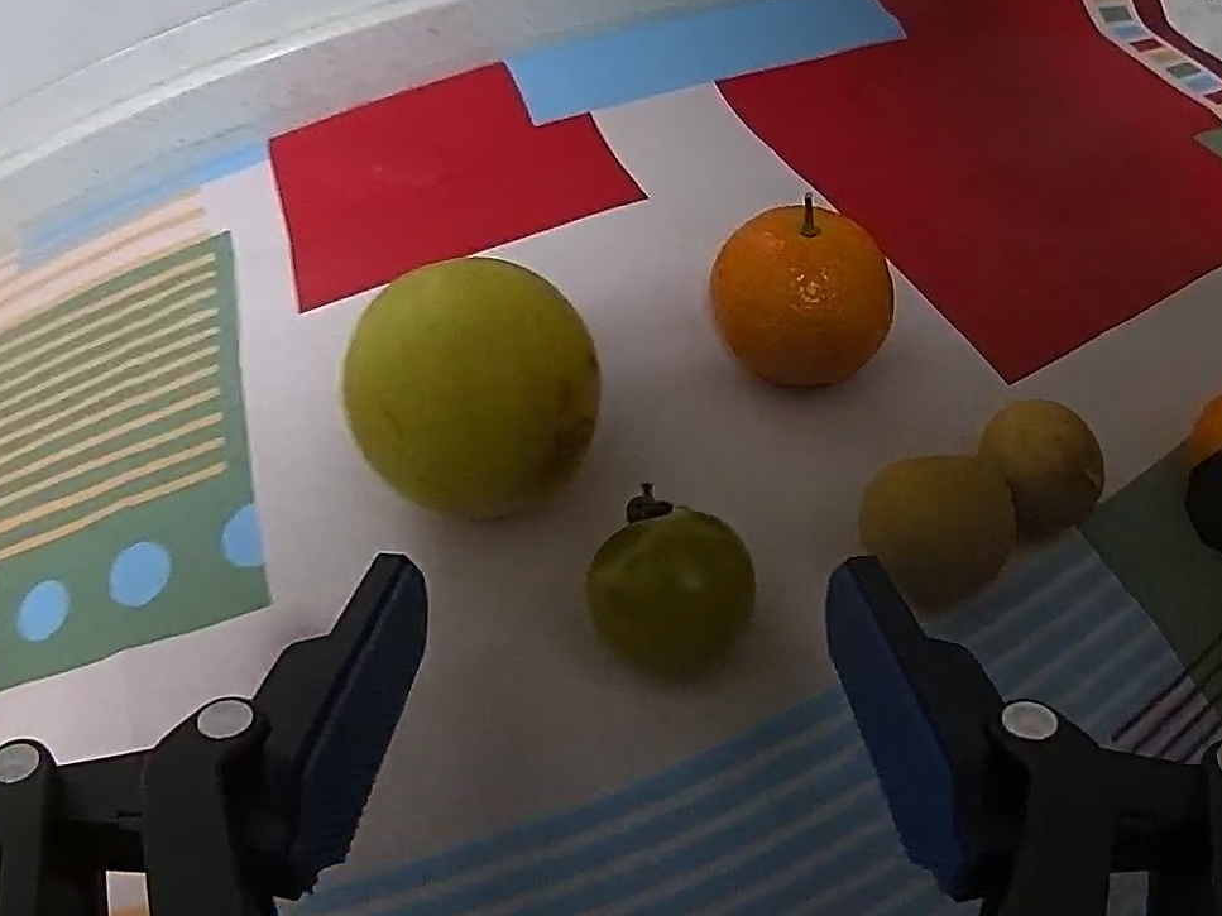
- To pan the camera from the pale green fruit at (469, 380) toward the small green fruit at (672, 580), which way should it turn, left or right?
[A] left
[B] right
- [B]
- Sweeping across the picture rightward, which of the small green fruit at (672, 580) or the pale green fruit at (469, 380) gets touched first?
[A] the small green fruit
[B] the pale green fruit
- [B]
